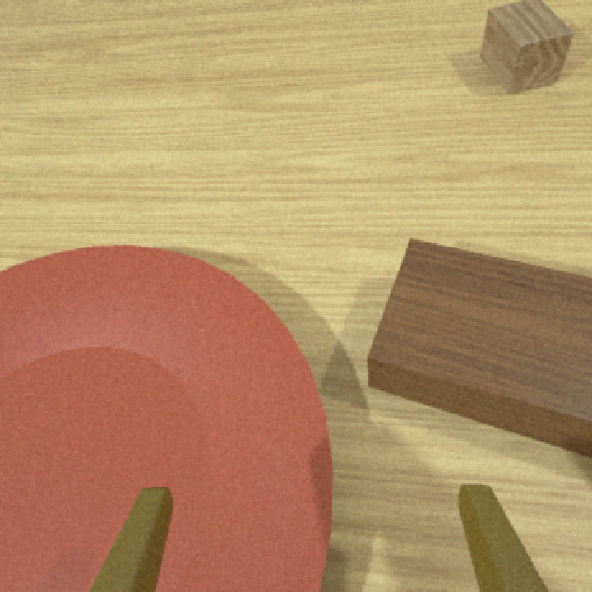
(1) Is the target, the block at (525, 45), left or right of where the fingers are?
Solution: right
(2) After a 1 inch push forward along its pointing axis, is the end effector still shy of the plate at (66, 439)? Answer yes or no.
Solution: yes
(3) How far is the surface at (175, 22) from the end effector fingertips in inches?
Solution: 15.6 inches
(4) What's the lateral misalignment of the plate relative to the jaws in inches?
Solution: left by 4.1 inches
